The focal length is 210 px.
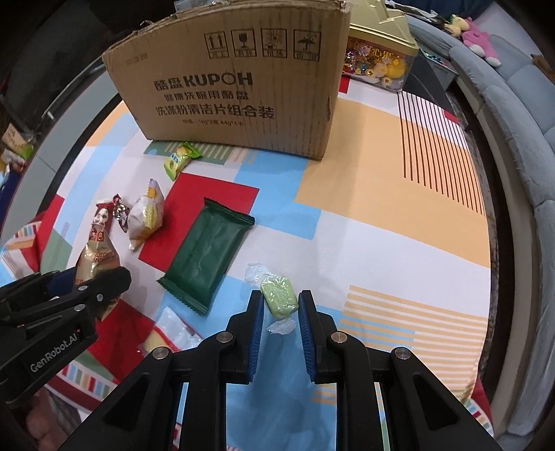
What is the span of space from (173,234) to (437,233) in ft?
0.874

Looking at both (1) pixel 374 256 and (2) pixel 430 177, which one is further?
(2) pixel 430 177

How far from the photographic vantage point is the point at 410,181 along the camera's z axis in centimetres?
19.9

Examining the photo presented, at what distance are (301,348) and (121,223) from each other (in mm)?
202

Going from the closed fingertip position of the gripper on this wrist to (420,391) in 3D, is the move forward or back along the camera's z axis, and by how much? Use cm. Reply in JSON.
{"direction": "back", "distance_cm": 8.4}

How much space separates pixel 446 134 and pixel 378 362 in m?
0.349

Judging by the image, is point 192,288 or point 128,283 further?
point 192,288

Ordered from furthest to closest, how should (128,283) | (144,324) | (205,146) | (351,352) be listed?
(205,146)
(144,324)
(128,283)
(351,352)

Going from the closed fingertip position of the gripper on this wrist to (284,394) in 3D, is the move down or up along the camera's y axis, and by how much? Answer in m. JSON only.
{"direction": "down", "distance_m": 0.088}

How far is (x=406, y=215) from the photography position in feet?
0.610

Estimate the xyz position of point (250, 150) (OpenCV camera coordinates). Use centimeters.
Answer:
(-3.3, -9.6, 21.7)

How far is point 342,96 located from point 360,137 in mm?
90

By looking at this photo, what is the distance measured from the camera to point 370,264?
0.564 ft

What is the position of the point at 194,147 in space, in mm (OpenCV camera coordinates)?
(-103, -110, 225)

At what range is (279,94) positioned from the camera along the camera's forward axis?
0.454ft

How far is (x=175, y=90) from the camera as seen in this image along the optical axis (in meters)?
0.145

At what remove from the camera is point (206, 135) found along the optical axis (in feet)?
0.673

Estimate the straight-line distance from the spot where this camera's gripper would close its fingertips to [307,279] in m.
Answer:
0.046

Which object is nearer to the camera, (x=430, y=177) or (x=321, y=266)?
(x=321, y=266)

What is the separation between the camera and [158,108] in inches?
6.68

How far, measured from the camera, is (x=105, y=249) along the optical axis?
109mm

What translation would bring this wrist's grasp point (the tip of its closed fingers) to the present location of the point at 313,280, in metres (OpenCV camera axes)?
(0.026, -0.003, 0.041)

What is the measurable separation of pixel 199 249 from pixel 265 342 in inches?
3.66

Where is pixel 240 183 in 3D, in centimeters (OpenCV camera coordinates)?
(-3.9, -5.4, 20.3)

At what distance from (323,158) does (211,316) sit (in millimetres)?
186

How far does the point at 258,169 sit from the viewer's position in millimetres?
208

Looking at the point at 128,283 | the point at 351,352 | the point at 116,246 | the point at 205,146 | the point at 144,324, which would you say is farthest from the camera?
the point at 205,146
